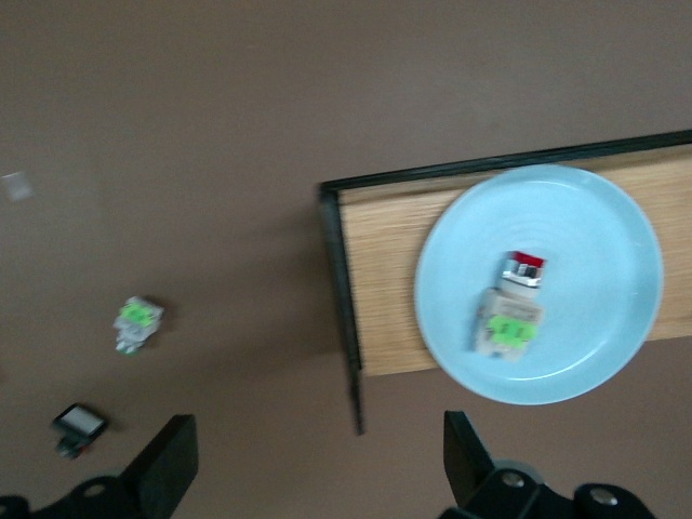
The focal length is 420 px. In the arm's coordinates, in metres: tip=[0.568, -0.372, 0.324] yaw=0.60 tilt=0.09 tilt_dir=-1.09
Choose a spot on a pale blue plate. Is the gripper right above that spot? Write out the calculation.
Pale blue plate: pixel (563, 215)
Where the gripper would land: (343, 266)
Gap right in the image ≈ 0.174 m
Gap up in the image ≈ 0.066 m
Image right, in the arm's axes = (cos(yaw), sin(yaw)) = (cos(0.60), sin(0.60)) = (0.825, 0.565)
Image up, in the arm's axes = (-sin(yaw), cos(yaw)) = (-0.565, 0.825)
Move = gap right × image right + gap up × image up = 0.174 × (0.825, 0.565) + 0.066 × (-0.565, 0.825) = (0.106, 0.153) m
Goal = tip + move = (0.568, -0.372) + (0.106, 0.153) = (0.674, -0.219) m
Distance to move = √(0.106² + 0.153²) = 0.186 m
Lined up (within 0.02 m)? 0.186 ≥ 0.02, so no
